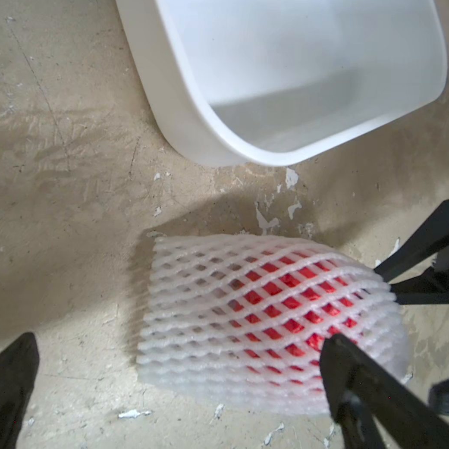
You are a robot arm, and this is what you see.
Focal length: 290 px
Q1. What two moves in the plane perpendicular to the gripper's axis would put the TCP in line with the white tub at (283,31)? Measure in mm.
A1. right 83, up 87

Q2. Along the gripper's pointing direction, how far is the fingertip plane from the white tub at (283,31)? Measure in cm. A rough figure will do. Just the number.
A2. 20

